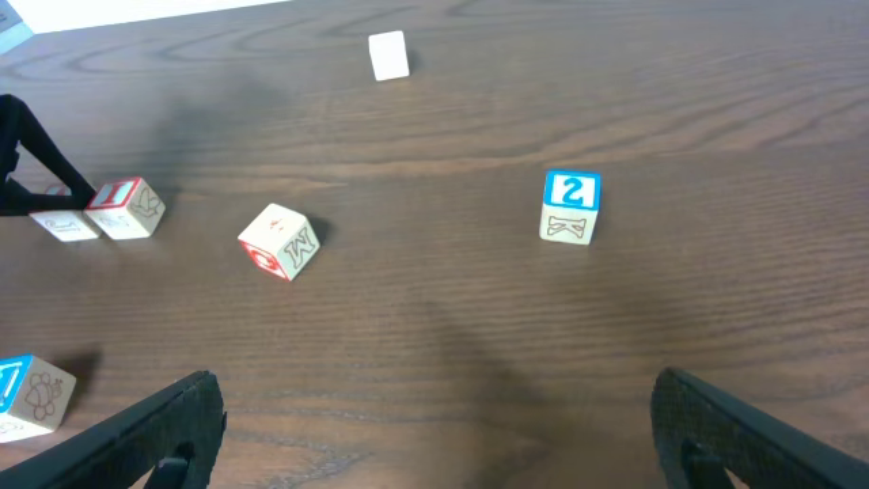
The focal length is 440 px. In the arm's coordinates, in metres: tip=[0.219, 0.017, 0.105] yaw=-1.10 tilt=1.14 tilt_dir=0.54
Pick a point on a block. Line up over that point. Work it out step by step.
Block: at (279, 238)
Going straight down, the gripper lands: below the image
Gap right in the image ≈ -0.099 m
Gap up in the image ≈ 0.129 m
Image right, in the arm's axes = (cos(yaw), sin(yaw)) = (cos(-1.10), sin(-1.10)) = (0.454, -0.891)
Image up, in the arm's axes = (-sin(yaw), cos(yaw)) = (0.891, 0.454)
Move = gap right × image right + gap up × image up = -0.099 × (0.454, -0.891) + 0.129 × (0.891, 0.454) = (0.070, 0.147) m
New position = tip + move = (0.219, 0.017) + (0.070, 0.147) = (0.289, 0.164) m
Length of the move = √(0.070² + 0.147²) = 0.163 m
Lined up before the move (within 0.02 m)? 0.163 ≥ 0.02, so no
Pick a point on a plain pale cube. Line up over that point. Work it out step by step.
Plain pale cube: at (387, 49)
Going straight down, the gripper lands: below the image
Gap right in the image ≈ -0.052 m
Gap up in the image ≈ 0.344 m
Image right, in the arm's axes = (cos(yaw), sin(yaw)) = (cos(-1.10), sin(-1.10)) = (0.454, -0.891)
Image up, in the arm's axes = (-sin(yaw), cos(yaw)) = (0.891, 0.454)
Move = gap right × image right + gap up × image up = -0.052 × (0.454, -0.891) + 0.344 × (0.891, 0.454) = (0.283, 0.203) m
New position = tip + move = (0.219, 0.017) + (0.283, 0.203) = (0.502, 0.220) m
Length of the move = √(0.283² + 0.203²) = 0.348 m
Lined up before the move (within 0.02 m)? 0.348 ≥ 0.02, so no
